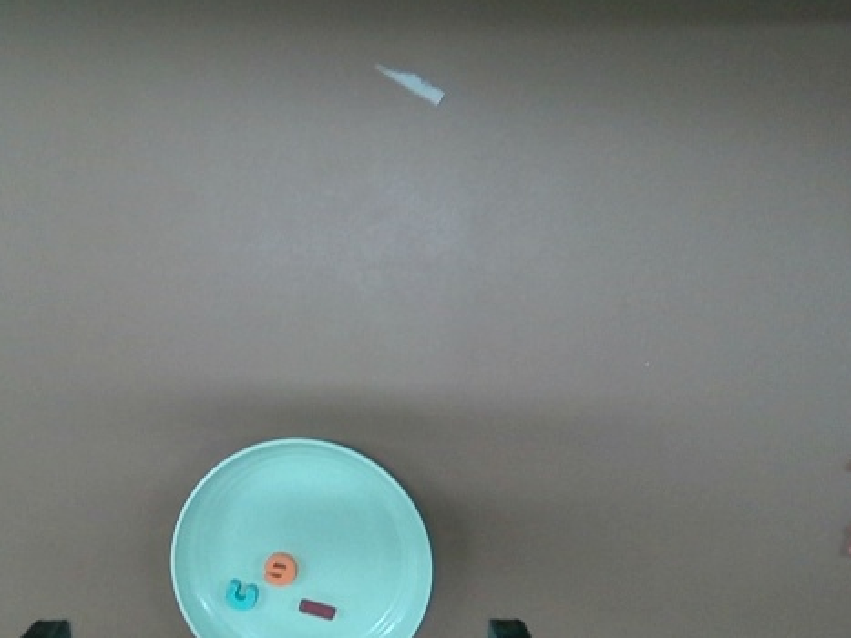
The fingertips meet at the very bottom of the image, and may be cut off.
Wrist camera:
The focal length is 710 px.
Approach-axis distance from fingertips to the green plate at (376, 507), please. Still 0.368m.
sideways move needed to align with the green plate at (376, 507)? Should be 0.048m to the right.
